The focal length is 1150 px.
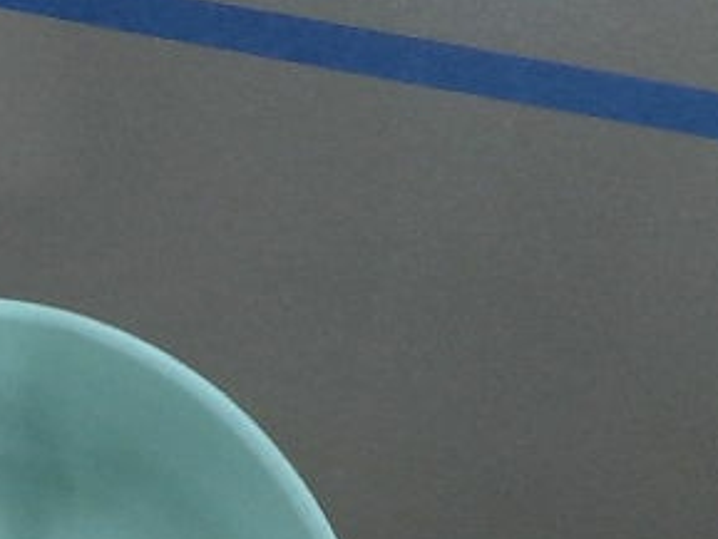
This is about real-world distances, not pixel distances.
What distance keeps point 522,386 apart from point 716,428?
39 mm

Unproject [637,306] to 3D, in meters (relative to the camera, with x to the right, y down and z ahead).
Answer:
(0.056, 0.007, 0.246)

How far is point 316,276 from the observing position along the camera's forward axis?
241 mm

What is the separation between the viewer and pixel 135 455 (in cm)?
21.0

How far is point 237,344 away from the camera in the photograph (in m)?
0.239

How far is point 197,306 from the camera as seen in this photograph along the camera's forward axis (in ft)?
0.783

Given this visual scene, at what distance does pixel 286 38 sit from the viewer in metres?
0.245

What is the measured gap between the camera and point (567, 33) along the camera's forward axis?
25.0cm

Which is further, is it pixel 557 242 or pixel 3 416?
pixel 557 242

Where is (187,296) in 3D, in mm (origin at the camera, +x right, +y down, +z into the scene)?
(-36, 6, 239)

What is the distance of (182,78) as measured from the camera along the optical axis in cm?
24.3

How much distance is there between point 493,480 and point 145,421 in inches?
3.12

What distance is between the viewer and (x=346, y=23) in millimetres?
247

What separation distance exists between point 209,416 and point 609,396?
0.097 meters

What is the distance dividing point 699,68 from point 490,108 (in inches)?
1.74

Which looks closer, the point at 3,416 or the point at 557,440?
the point at 3,416

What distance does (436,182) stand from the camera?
0.804 ft

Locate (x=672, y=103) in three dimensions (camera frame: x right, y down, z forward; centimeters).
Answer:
(6.5, -3.5, 25.0)

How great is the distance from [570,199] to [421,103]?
3.7 cm

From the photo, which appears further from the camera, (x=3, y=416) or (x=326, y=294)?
(x=326, y=294)

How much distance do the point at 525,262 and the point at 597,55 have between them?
0.047 m
